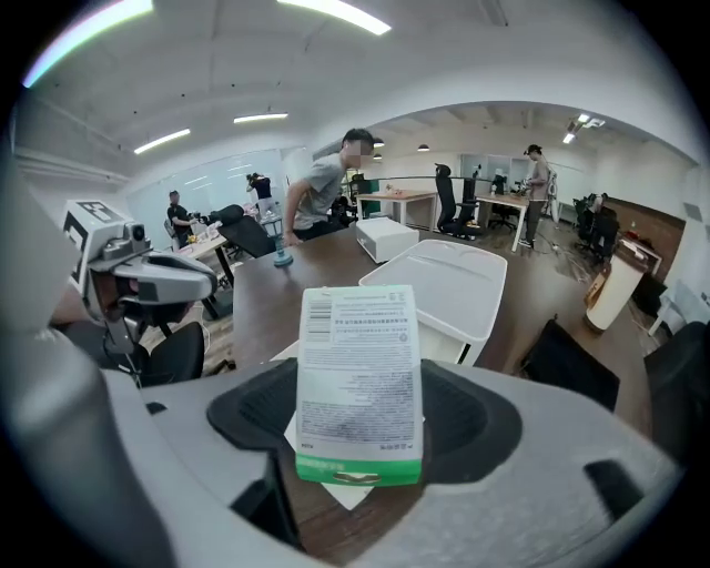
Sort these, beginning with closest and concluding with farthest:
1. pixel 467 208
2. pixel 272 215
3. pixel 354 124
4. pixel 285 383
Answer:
pixel 285 383, pixel 272 215, pixel 467 208, pixel 354 124

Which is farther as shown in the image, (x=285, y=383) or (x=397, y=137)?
(x=397, y=137)

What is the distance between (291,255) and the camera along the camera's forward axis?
1.983 feet

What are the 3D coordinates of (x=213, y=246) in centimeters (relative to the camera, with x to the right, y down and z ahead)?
(-137.6, -30.6, 130.0)

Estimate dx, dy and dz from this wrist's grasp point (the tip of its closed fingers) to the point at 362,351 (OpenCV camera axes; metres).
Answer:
(0.010, -0.014, -0.020)

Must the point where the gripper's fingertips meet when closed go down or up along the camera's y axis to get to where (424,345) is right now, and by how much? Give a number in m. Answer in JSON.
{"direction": "down", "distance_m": 0.046}

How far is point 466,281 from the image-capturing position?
0.24 metres

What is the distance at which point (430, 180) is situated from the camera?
2.38 metres

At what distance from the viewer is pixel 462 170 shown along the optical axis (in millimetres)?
3484

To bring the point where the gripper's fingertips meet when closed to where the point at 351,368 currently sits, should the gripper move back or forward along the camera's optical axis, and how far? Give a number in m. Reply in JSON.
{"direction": "back", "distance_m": 0.023}

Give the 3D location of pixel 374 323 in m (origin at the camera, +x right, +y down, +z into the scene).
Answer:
(0.010, 0.025, 0.092)

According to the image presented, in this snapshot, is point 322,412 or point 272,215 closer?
point 322,412

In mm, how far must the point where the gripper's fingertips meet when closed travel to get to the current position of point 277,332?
256

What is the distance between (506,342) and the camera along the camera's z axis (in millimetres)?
217

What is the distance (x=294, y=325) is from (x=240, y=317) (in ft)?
0.53

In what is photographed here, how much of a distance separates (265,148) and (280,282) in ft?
17.86

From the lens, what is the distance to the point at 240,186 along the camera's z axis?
12.249 feet

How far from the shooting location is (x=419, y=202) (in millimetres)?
2539

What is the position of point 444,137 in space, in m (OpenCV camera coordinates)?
(2.247, -3.655, 3.239)

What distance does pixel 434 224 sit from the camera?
2.62 metres

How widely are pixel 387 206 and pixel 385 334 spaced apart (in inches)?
138.84

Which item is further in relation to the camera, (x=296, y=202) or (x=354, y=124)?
(x=354, y=124)

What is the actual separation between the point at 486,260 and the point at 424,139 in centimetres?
518.5

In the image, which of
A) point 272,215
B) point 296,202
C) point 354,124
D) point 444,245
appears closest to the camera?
point 444,245

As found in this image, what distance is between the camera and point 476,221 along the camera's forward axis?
1.75 meters

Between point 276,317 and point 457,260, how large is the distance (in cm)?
39.6

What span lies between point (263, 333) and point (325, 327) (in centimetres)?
28.5
